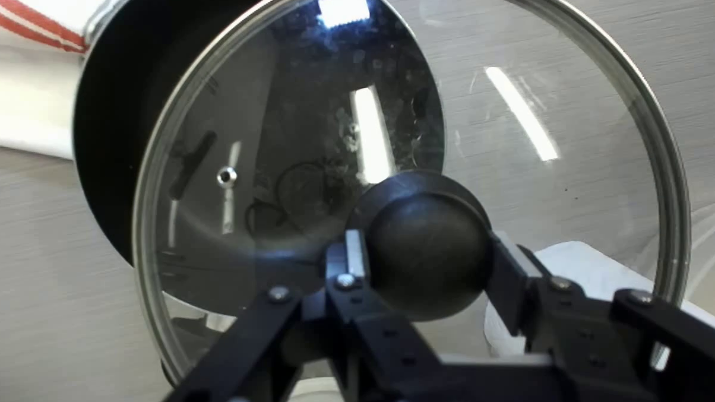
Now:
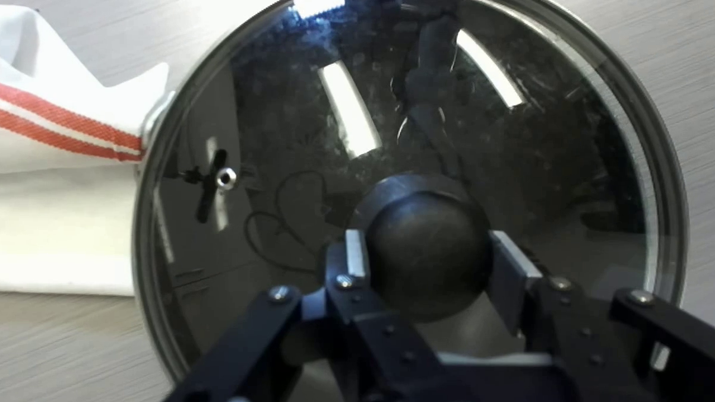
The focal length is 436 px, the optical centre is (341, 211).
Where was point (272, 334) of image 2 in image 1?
on the gripper
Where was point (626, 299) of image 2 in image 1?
on the gripper
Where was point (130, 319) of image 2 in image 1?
[71, 178]
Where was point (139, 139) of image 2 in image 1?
[82, 38]
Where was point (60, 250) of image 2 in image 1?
[13, 113]
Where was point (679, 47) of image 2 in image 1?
[549, 36]
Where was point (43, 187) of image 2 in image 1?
out of view
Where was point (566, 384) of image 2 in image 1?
on the gripper
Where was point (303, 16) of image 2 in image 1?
out of view
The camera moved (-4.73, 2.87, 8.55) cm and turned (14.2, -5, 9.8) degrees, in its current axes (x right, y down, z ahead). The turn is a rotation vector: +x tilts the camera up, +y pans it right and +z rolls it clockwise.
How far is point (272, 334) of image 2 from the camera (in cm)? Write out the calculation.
Same point in image 1: it moves with the camera, so can't triangulate
Estimated depth ≈ 10.1 cm
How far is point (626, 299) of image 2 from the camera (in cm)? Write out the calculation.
Same point in image 1: it moves with the camera, so can't triangulate
Estimated depth ≈ 11.8 cm
